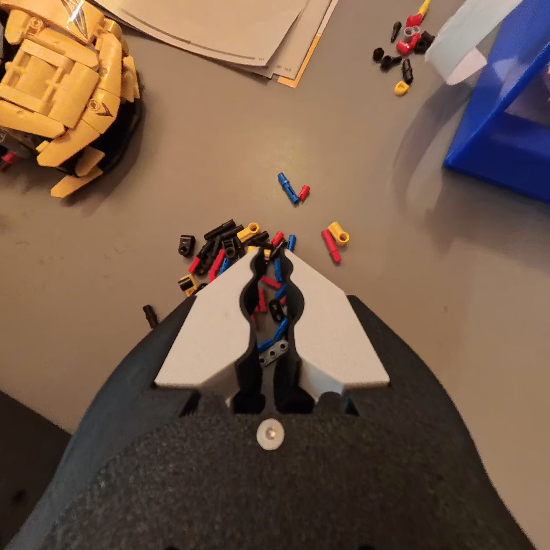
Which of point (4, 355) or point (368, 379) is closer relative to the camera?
point (368, 379)

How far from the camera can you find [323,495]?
0.136ft

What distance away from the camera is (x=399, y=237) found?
0.158 m

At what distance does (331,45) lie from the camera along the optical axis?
0.586 feet

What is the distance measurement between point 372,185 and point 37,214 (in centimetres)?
25.0

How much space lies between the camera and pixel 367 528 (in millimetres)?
38

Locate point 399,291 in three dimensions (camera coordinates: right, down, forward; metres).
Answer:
(0.083, 0.011, 0.153)

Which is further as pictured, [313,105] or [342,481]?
[313,105]

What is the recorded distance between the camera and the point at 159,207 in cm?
17.0

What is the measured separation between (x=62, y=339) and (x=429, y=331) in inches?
9.81

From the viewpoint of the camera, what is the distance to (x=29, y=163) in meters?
0.181

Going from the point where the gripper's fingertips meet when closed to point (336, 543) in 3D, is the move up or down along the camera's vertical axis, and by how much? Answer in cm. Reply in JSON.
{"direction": "down", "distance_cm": 5.8}

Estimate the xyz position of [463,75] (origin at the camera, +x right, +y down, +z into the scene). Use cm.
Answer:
(12.0, -12.7, 14.7)

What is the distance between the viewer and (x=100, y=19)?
0.151m

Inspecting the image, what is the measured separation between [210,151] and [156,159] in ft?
0.138

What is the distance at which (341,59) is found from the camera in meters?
0.177

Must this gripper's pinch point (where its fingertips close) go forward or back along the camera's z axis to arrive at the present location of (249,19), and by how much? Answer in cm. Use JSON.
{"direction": "forward", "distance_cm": 3.2}

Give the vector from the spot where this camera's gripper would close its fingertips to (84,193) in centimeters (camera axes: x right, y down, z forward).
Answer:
(-14.4, -4.7, 2.3)

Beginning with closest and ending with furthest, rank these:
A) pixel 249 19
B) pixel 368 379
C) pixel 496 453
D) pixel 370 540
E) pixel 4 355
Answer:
pixel 370 540, pixel 368 379, pixel 496 453, pixel 4 355, pixel 249 19

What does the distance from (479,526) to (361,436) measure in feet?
0.067

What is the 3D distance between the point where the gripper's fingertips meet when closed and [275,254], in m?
0.005

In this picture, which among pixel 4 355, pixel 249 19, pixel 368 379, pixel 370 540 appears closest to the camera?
pixel 370 540

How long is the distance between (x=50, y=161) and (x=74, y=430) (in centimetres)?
17.4

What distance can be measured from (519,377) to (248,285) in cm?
17.7

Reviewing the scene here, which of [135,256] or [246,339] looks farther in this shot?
[135,256]

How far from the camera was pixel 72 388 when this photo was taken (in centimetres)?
15.7

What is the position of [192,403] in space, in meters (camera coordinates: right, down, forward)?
(-0.022, 0.033, 0.060)
